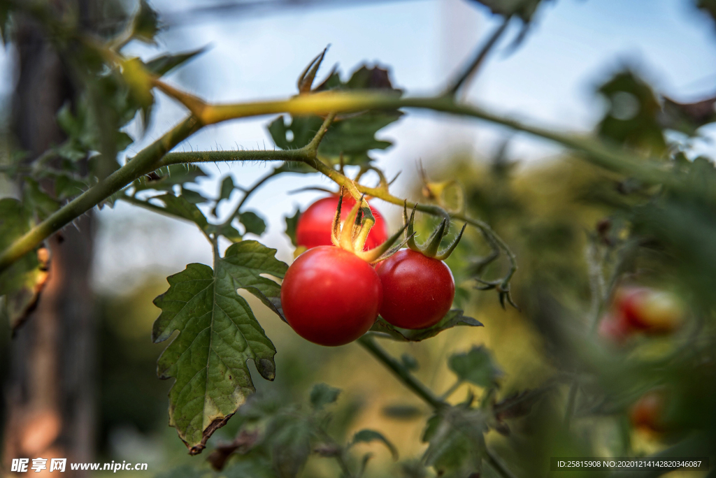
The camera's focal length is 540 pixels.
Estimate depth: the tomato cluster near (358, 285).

142 mm

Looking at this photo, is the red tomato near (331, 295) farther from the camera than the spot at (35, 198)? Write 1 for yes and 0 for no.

0

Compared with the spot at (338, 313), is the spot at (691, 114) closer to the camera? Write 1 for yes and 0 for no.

0

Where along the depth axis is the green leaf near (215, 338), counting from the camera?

157 mm

